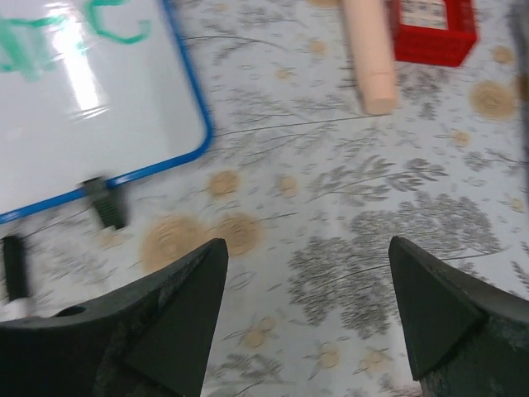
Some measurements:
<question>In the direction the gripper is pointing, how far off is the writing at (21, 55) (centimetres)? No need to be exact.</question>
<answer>Around 9 centimetres.</answer>
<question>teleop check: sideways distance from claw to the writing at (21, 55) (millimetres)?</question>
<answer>Left: 147 millimetres.</answer>
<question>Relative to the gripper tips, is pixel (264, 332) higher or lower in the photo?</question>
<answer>Lower.</answer>
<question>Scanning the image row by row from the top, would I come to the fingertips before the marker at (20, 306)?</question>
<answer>Yes.</answer>
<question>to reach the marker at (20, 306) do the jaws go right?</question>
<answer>No.</answer>
